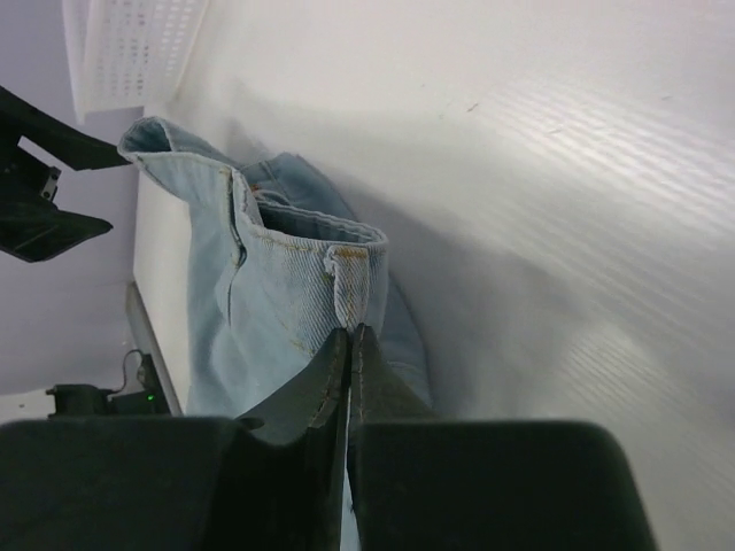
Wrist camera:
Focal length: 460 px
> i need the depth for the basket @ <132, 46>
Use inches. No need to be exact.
18 inches
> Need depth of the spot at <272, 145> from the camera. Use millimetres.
354 millimetres
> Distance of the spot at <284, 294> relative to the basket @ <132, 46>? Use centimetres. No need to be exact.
43 centimetres
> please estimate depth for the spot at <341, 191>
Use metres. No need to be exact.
0.28 metres
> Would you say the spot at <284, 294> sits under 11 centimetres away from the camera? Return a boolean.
false
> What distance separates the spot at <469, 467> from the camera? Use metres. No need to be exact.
0.03 metres
